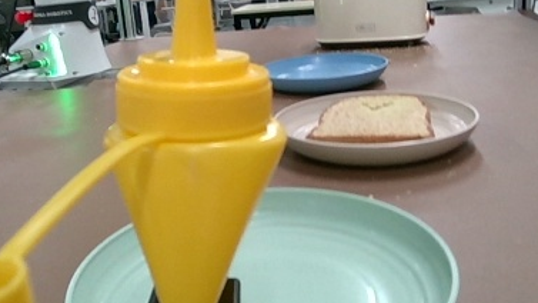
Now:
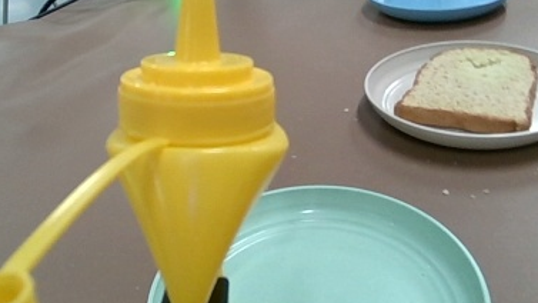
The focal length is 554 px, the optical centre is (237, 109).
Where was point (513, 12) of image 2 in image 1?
[390, 83]
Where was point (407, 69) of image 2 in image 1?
[310, 117]
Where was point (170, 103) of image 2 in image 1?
moved
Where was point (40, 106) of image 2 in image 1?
out of view
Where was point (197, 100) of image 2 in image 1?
moved
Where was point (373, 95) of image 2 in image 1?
hidden
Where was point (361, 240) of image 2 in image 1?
[299, 234]
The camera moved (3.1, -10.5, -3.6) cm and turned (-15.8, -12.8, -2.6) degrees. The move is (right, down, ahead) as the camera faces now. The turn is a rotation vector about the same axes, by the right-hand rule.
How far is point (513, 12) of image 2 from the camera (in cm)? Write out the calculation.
Same point in image 1: (390, 83)
Lens distortion: small
Corrected for the turn = (390, 83) rotated by (15.8, 12.8, 2.6) degrees = (553, -76)
Parallax in y = -76 − 12 = -88 px
Pixels from centre = -76 − 109 = -185 px
Depth = (focal length × move down − pixels from centre × move ahead) / parallax = (554 × (-10.5) − (-185) × (-3.6)) / (-88) = (-5817 − 666) / (-88) = -6483 / (-88) = 73.7 cm
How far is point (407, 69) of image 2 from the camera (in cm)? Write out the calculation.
Same point in image 1: (310, 117)
Lens distortion: small
Corrected for the turn = (310, 117) rotated by (15.8, 12.8, 2.6) degrees = (451, -37)
Parallax in y = -37 − 69 = -106 px
Pixels from centre = -37 − 109 = -146 px
Depth = (focal length × move down − pixels from centre × move ahead) / parallax = (554 × (-10.5) − (-146) × (-3.6)) / (-106) = (-5817 − 525.6) / (-106) = -6342.6 / (-106) = 59.8 cm
